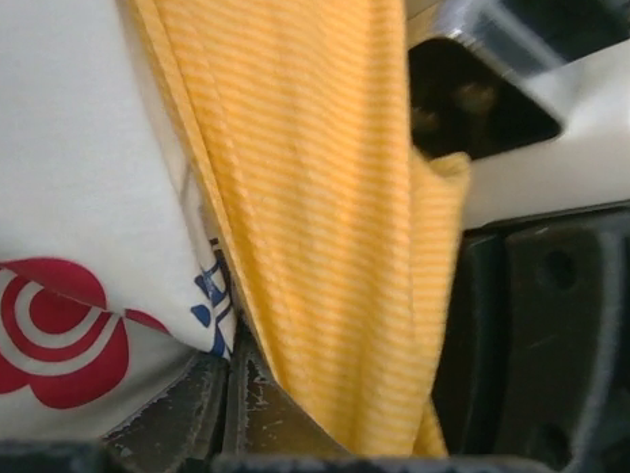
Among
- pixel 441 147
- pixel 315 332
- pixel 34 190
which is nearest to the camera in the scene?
pixel 34 190

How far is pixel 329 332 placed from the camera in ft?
0.396

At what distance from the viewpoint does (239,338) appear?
12.3 centimetres

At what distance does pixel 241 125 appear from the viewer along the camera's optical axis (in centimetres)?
11.6

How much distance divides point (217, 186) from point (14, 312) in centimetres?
4.8

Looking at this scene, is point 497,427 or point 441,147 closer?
point 497,427

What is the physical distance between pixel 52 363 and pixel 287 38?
82mm

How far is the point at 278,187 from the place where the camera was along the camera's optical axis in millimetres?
118

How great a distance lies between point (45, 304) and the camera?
11.4 centimetres

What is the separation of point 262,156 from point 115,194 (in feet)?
0.098

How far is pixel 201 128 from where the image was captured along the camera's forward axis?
113 mm

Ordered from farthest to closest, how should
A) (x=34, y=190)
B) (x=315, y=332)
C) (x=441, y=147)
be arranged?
1. (x=441, y=147)
2. (x=315, y=332)
3. (x=34, y=190)

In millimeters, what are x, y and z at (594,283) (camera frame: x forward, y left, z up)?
(112, -51, -9)

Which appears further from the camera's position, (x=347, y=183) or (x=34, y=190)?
(x=347, y=183)

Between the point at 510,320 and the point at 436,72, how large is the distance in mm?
56

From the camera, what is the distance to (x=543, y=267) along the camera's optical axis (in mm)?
121

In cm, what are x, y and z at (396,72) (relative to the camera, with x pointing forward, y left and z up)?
(13.2, -1.7, 3.6)

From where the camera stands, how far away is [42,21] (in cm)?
9.9

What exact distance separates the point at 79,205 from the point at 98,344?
3.3 centimetres

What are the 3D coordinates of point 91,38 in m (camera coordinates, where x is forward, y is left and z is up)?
(0.102, 0.039, 0.035)

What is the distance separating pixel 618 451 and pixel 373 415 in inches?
1.87

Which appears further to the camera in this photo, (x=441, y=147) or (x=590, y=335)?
(x=441, y=147)

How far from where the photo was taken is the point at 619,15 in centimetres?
12.7
